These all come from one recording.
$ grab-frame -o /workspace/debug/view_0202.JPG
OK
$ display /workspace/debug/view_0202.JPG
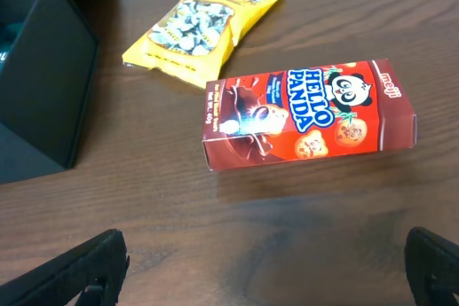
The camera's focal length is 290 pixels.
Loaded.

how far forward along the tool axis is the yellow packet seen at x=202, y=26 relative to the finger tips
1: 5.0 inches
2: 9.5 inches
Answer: 2
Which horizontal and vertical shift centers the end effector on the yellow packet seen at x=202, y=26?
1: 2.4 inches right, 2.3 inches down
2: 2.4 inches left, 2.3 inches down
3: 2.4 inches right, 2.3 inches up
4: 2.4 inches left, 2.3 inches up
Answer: 4
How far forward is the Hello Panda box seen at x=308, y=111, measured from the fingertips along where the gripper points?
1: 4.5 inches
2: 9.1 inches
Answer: 1
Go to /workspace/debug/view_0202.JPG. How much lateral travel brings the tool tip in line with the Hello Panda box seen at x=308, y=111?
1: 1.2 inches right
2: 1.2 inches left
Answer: 1
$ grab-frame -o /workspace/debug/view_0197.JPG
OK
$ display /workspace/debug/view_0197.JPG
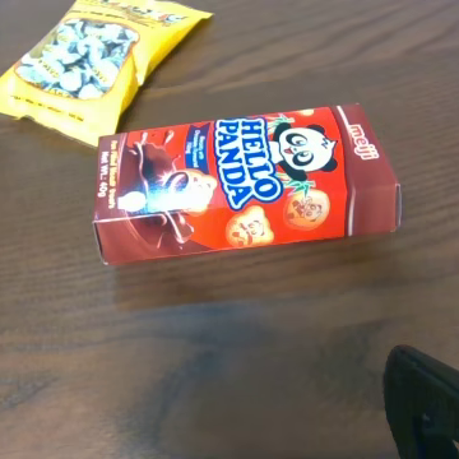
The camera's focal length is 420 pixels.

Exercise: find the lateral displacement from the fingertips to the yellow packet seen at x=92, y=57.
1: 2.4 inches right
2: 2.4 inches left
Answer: 2
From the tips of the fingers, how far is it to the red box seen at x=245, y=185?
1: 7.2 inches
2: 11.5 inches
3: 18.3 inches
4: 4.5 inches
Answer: 4
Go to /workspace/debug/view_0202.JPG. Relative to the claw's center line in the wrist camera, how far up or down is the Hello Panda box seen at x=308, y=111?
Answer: 0.5 inches up.
